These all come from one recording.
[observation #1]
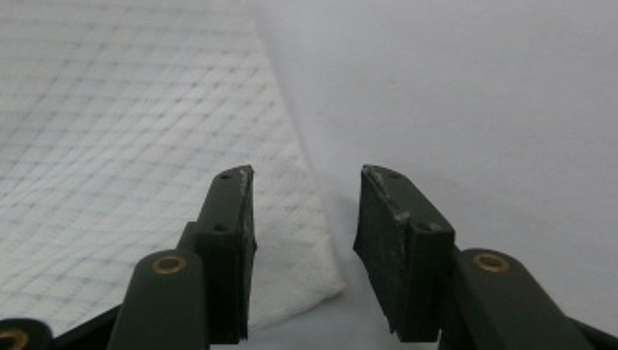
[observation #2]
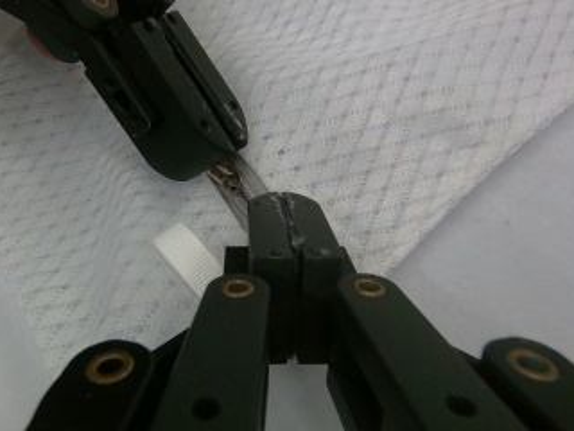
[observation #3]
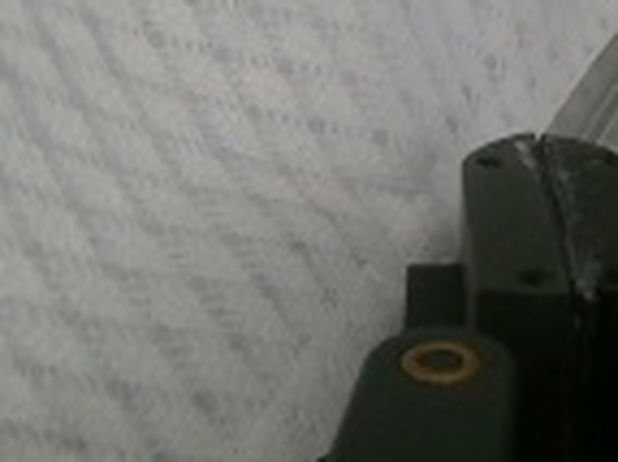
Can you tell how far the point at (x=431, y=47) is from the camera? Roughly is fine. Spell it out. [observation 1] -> One hundred forty-seven millimetres
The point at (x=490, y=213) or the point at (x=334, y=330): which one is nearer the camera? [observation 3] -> The point at (x=490, y=213)
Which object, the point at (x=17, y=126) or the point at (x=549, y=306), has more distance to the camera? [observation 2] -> The point at (x=17, y=126)
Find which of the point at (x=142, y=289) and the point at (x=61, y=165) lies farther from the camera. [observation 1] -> The point at (x=61, y=165)
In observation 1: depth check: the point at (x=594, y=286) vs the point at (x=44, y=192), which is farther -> The point at (x=44, y=192)
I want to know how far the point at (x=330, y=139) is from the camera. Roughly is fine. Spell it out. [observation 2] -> One hundred twenty-eight millimetres
